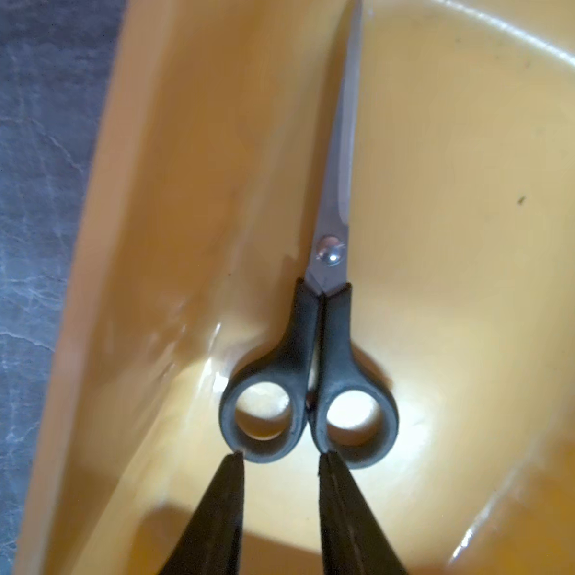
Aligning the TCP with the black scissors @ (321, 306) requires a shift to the right.
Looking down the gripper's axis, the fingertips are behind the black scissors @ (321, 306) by 3 cm.
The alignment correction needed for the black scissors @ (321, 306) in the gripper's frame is 1 cm to the right and 3 cm up.
